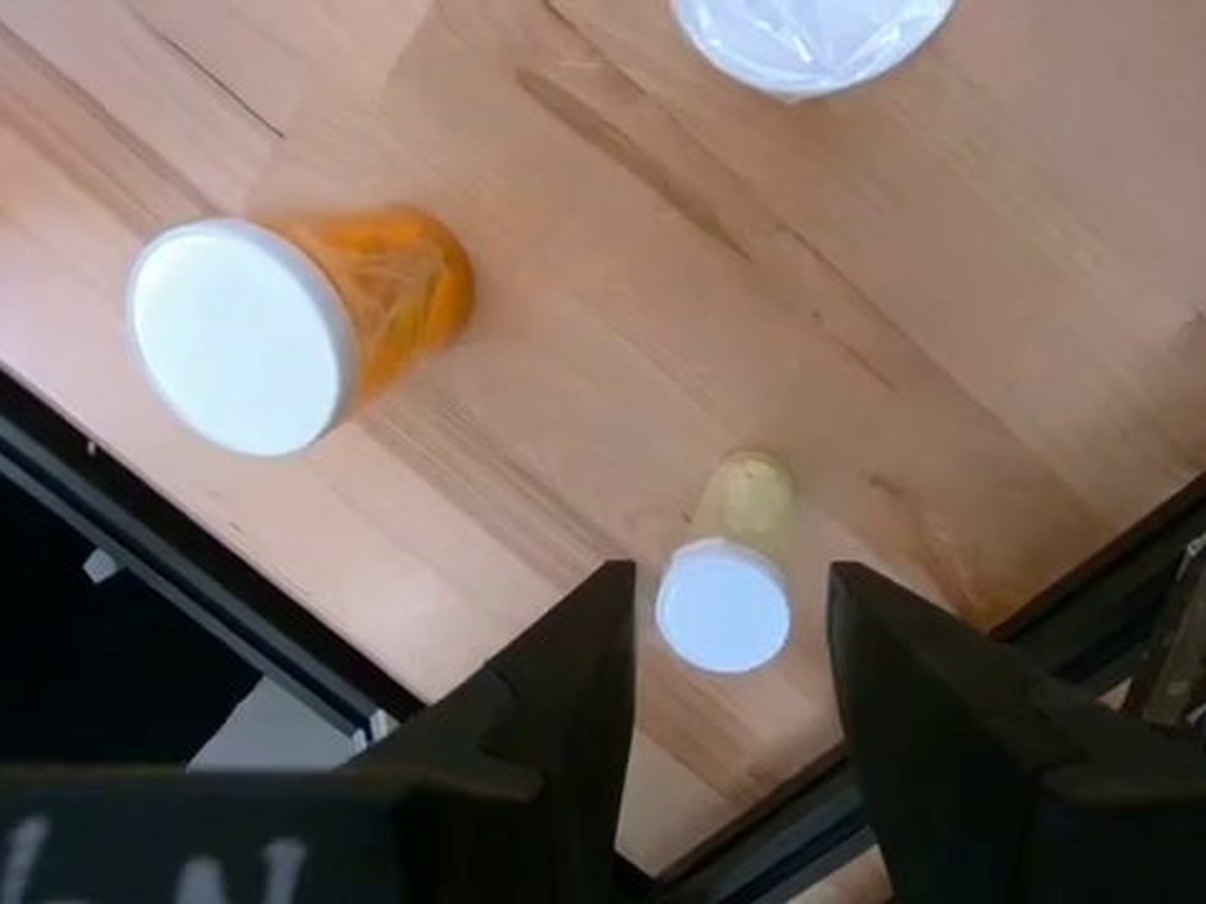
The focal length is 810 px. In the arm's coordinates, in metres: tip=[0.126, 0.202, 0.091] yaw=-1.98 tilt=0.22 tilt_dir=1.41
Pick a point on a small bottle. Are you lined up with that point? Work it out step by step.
Small bottle: at (724, 603)
Where the gripper would land: (795, 370)
Gap right in the image ~ -0.007 m
Gap up in the image ~ -0.026 m
Image right, in the arm's axes = (cos(yaw), sin(yaw)) = (cos(-1.98), sin(-1.98)) = (-0.398, -0.917)
Image up, in the arm's axes = (-sin(yaw), cos(yaw)) = (0.917, -0.398)
Move = gap right * image right + gap up * image up = -0.007 * (-0.398, -0.917) + (-0.026) * (0.917, -0.398) = (-0.021, 0.017) m
New position = tip + move = (0.126, 0.202) + (-0.021, 0.017) = (0.105, 0.219) m
Length of the move = sqrt((-0.021)**2 + 0.017**2) = 0.027 m
Lined up (within 0.02 m)? 0.027 >= 0.02, so no
